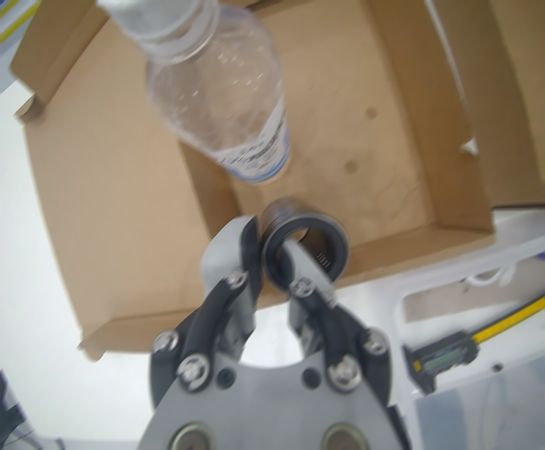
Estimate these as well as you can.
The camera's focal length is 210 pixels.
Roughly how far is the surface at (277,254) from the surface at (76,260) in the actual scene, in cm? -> 29.2
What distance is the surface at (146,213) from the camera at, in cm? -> 19.5
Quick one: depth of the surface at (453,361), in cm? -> 20.4
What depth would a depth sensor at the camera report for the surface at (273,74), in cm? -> 8.7
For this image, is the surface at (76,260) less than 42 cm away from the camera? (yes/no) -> Yes.
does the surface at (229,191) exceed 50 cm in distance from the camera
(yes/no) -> No.
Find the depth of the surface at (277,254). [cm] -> 12.9
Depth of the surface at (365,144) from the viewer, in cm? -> 20.9
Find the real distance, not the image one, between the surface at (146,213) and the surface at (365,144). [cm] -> 23.2
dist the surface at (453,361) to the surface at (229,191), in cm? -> 30.8
